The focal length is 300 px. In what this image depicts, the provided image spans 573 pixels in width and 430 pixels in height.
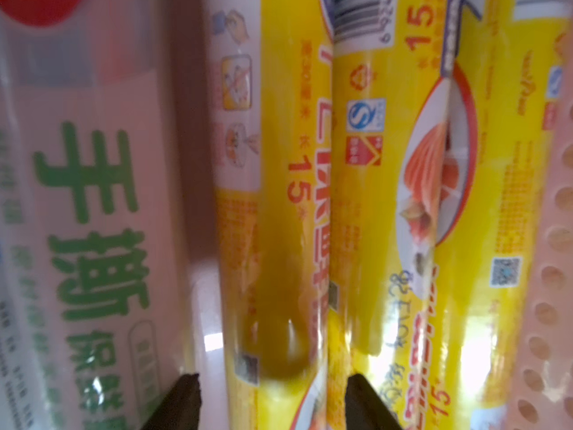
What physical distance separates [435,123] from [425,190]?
1.8 centimetres

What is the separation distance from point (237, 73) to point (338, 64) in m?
0.03

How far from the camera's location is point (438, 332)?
118 millimetres

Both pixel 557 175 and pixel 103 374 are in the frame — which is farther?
pixel 557 175

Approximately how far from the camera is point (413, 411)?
0.11 m

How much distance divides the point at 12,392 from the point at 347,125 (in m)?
0.11

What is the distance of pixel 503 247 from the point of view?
107 mm

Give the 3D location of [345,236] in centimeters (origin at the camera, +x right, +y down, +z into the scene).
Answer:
(1.7, 0.6, 9.1)

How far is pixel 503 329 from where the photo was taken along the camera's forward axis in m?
0.11

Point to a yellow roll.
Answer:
(274, 260)

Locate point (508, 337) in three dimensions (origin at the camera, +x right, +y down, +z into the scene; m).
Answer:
(0.081, 0.042, 0.116)

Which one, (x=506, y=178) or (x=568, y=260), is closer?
(x=506, y=178)

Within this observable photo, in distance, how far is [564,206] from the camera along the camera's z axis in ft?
0.40

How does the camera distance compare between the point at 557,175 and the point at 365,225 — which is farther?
the point at 557,175

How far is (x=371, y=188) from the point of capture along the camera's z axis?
8.7 centimetres

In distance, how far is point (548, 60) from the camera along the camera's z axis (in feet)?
0.32

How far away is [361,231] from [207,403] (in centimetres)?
10.8

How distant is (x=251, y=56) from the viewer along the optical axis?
0.231 feet
